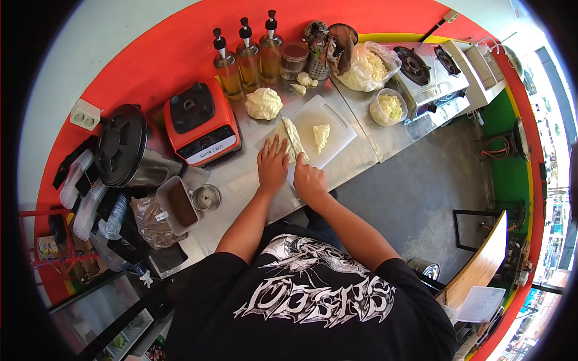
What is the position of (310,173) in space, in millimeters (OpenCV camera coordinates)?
(27, -24, 494)

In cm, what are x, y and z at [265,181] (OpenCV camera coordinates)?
(-10.6, -0.4, 55.1)

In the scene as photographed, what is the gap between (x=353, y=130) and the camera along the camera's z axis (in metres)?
0.639

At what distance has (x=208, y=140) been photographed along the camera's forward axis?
451 mm

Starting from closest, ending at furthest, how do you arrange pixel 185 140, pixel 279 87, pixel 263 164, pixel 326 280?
1. pixel 326 280
2. pixel 185 140
3. pixel 263 164
4. pixel 279 87

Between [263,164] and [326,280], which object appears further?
[263,164]

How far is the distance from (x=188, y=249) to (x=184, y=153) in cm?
35.7

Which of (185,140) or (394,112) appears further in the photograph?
(394,112)

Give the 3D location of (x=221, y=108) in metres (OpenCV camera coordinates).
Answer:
(-0.211, -0.200, 0.436)

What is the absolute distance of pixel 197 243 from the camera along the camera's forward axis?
0.557 meters

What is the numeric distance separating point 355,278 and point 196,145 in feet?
1.611

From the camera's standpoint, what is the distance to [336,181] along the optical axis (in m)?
0.695

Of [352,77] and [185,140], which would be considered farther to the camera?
[352,77]

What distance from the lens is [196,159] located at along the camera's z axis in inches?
19.19

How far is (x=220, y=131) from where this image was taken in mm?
448

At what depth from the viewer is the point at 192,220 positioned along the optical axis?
497 millimetres

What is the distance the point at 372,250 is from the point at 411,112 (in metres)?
0.595

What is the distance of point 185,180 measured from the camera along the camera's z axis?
0.569m

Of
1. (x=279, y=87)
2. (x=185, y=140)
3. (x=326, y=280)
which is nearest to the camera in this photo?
(x=326, y=280)

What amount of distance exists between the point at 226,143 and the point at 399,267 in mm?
551

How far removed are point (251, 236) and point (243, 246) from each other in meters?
0.039

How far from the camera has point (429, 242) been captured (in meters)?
1.501

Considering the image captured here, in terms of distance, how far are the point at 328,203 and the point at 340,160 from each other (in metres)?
0.288
